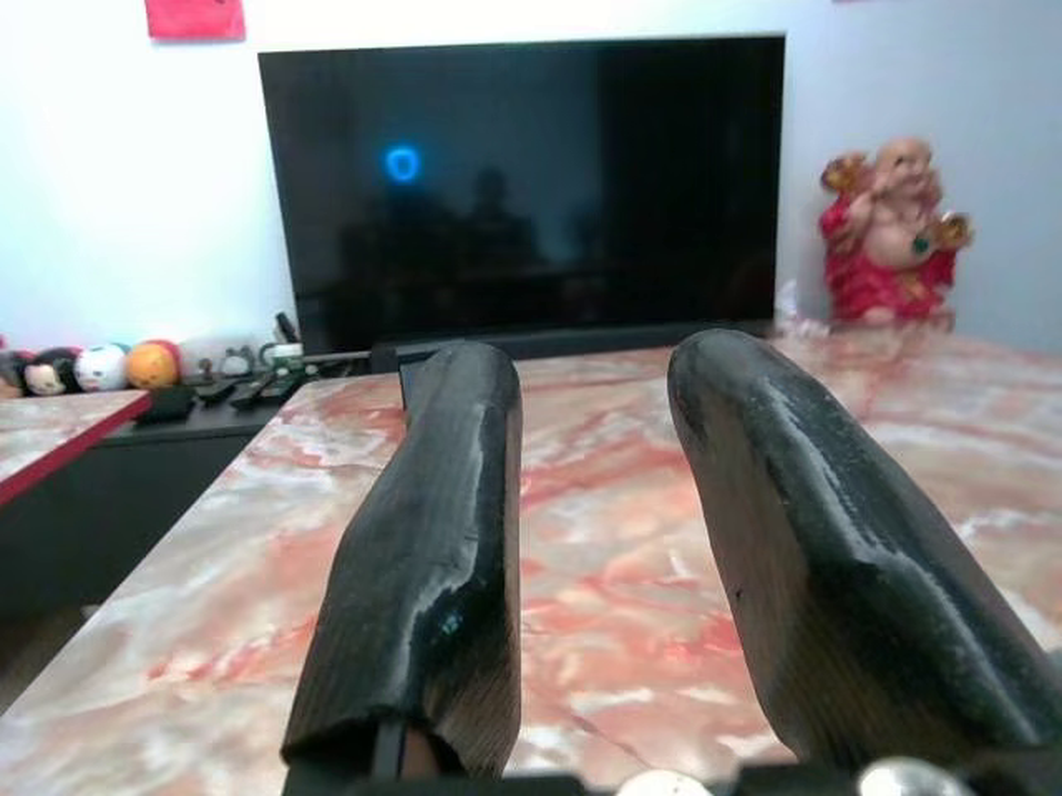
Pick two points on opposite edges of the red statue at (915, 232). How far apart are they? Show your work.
True size: about 31.2 cm
Edge pixels: (820, 228), (969, 235)
Size in pixels = sqrt((969 - 820)^2 + (235 - 228)^2) = 149 px
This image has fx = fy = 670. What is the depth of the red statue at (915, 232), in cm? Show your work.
Depth = focal length * true size / size in pixels = 670 * 31.2 / 149 = 140.3 cm
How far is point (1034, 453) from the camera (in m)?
0.500
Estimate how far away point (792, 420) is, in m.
0.069
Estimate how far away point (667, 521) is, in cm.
43.9
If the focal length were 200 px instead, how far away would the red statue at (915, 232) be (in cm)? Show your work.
Depth = focal length * true size / size in pixels = 200 * 31.2 / 149 = 41.9 cm
